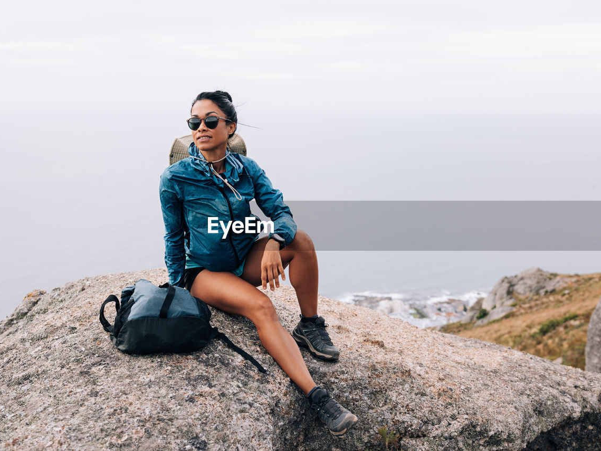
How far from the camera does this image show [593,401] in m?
6.38

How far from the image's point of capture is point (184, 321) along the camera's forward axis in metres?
4.34

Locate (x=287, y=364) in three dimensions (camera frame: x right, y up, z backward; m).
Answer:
(-0.14, -1.46, -4.62)

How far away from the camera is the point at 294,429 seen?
4.46m

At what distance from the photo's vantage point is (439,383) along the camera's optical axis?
5493mm

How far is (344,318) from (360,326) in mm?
402

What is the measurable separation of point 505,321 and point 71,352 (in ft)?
133

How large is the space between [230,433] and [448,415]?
8.60ft

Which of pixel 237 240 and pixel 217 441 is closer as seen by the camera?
pixel 217 441

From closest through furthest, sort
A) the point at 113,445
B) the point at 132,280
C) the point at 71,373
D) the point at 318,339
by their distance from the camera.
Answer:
the point at 113,445 < the point at 71,373 < the point at 318,339 < the point at 132,280

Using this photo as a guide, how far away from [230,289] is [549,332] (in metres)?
25.5

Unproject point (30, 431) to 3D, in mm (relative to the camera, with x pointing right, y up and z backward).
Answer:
(-2188, -1663, -3532)

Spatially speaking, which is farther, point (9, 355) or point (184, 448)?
point (9, 355)

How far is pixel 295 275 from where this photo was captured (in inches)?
193

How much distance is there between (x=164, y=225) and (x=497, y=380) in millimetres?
4849

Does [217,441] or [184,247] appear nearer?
[217,441]

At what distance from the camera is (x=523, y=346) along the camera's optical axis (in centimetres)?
2495

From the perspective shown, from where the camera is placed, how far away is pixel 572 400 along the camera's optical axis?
619 cm

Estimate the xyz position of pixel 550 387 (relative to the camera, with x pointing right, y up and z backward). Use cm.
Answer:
(354, -229, -631)

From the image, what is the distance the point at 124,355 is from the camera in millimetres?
4500

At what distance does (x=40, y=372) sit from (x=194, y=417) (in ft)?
5.67

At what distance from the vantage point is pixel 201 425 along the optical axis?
383 cm

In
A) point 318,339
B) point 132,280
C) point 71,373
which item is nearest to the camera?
point 71,373
